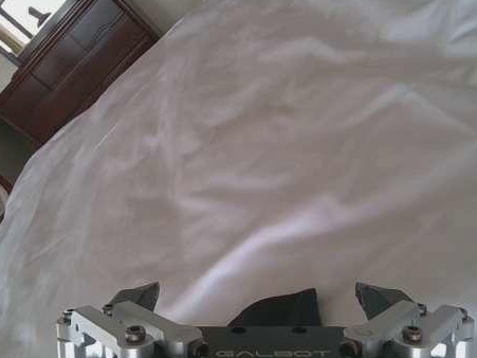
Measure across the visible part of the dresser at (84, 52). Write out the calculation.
Physical size ~ 112.2 cm
Edge pixels: (12, 125), (130, 7)
Size in the image = sqrt((130 - 12)**2 + (125 - 7)**2) = 167 px
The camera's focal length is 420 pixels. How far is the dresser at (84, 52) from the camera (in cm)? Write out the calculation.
Distance = focal length * physical size / size in the image = 420 * 112.2 / 167 = 282.2 cm
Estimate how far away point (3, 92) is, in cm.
268.7
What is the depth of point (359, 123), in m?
0.35
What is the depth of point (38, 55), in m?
2.61
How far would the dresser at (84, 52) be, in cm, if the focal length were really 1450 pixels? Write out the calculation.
Distance = focal length * physical size / size in the image = 1450 * 112.2 / 167 = 974.2 cm
